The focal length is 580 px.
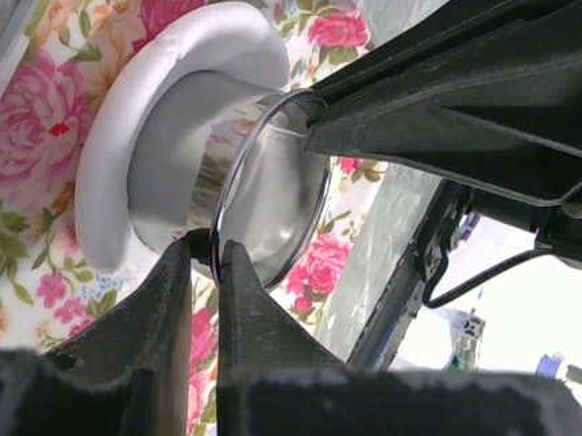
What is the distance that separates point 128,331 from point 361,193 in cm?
21.6

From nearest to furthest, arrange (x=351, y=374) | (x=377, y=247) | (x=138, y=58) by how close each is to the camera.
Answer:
(x=351, y=374) < (x=138, y=58) < (x=377, y=247)

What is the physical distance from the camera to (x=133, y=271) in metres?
0.166

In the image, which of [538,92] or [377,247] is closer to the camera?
[538,92]

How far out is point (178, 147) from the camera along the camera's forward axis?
14.5cm

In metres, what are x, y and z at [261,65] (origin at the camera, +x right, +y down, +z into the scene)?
(-0.009, -0.045, 0.171)

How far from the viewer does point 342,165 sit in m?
0.286

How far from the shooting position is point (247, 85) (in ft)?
0.518

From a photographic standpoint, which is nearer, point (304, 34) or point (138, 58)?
point (138, 58)

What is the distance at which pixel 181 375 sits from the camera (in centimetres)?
7.5

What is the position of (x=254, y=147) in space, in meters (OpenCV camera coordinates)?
(-0.011, -0.020, 0.166)

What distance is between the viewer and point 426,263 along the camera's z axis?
48.9 cm

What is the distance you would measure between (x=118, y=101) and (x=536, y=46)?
0.324 feet

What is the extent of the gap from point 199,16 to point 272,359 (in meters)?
0.096

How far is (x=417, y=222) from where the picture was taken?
18.15 inches

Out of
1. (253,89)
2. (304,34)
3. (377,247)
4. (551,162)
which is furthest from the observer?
(377,247)

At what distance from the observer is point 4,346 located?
0.144 meters

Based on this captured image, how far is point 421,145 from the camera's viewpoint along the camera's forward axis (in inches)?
6.88

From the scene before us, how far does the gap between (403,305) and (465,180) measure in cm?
32.5

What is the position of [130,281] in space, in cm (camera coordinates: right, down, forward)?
(-4.8, 1.9, 17.3)

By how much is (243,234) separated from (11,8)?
8.5 centimetres

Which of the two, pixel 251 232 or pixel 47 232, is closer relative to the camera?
pixel 47 232

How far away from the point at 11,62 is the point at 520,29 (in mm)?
117
